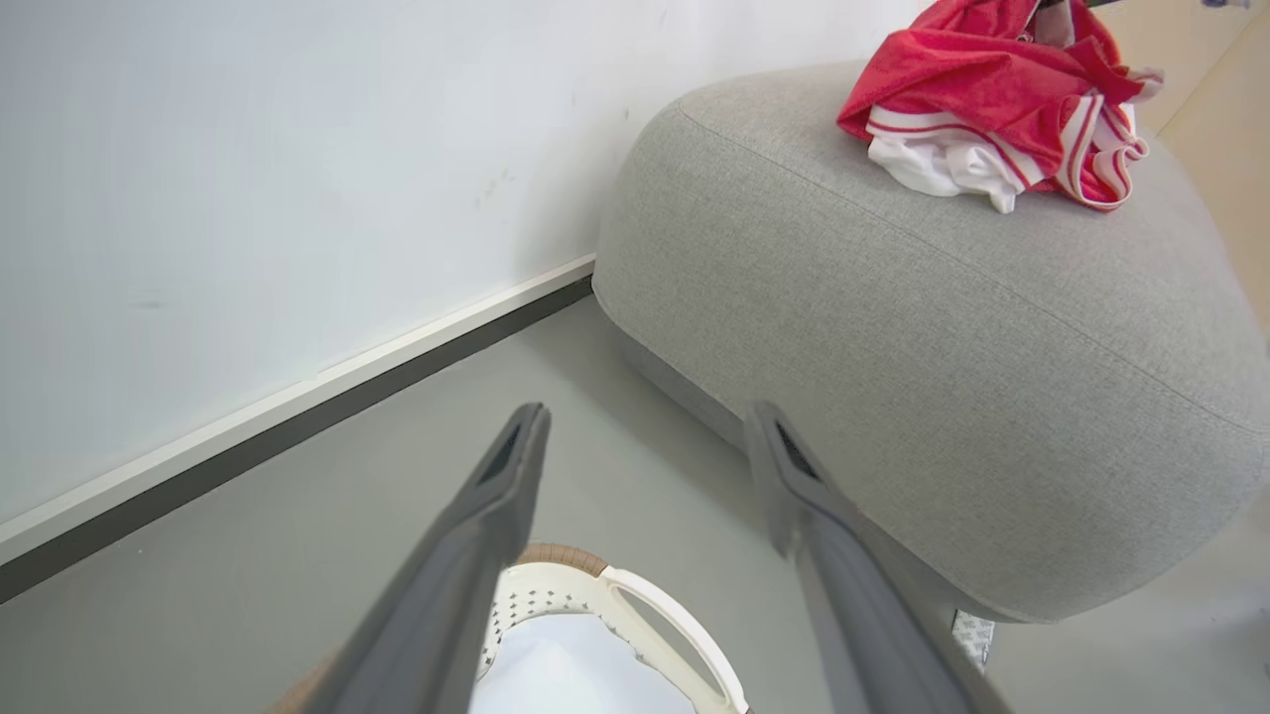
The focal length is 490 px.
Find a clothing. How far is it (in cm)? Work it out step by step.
Pixel: (981, 88)
Endpoints: (841, 107), (1134, 107)
Size in the image = 1134 - 841 = 293 px
Actual size ~ 18.6 cm
Distance from the camera = focal length * actual size / size in the image = 490 * 18.6 / 293 = 31.1 cm
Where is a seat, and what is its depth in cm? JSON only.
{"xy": [892, 326], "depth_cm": 35.2}
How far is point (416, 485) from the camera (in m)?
0.479
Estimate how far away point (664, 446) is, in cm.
57.6
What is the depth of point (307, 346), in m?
0.433
